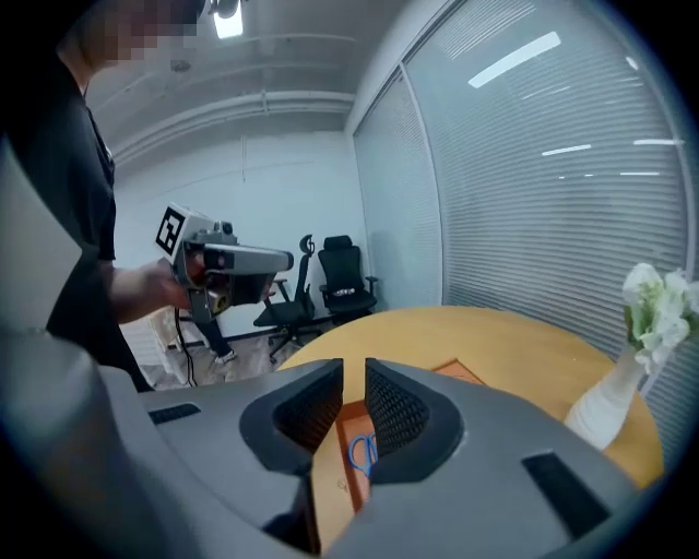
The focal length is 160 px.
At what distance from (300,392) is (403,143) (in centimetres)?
142.3

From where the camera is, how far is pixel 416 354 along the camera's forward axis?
43.9 cm

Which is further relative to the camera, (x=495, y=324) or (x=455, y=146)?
(x=455, y=146)

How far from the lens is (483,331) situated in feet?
1.541

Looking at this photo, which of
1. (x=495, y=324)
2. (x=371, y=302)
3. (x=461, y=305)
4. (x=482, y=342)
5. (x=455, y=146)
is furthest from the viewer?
(x=371, y=302)

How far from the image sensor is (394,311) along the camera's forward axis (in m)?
0.728

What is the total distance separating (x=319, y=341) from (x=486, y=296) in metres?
0.811

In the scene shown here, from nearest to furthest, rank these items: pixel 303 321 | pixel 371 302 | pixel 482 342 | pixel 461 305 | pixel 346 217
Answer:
pixel 482 342 → pixel 461 305 → pixel 303 321 → pixel 371 302 → pixel 346 217

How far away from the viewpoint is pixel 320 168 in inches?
71.84

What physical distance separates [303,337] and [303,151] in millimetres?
2332

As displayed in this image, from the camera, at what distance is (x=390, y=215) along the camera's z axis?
4.509 feet

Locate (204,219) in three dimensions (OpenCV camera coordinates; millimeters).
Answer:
(-199, -80, 176)

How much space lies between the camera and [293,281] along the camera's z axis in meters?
2.006

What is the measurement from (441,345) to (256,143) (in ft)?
8.718

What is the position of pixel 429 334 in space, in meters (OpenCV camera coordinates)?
(0.278, 0.196, 0.524)

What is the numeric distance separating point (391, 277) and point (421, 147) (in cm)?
111.0

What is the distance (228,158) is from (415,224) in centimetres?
231.8

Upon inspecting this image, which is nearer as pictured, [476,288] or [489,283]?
[489,283]

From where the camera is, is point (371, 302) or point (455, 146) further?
point (371, 302)

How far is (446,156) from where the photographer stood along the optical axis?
707 mm

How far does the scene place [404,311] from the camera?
2.363 ft

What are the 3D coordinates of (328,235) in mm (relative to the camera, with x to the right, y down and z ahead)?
(-271, -538, 2010)

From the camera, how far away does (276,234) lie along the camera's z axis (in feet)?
6.091
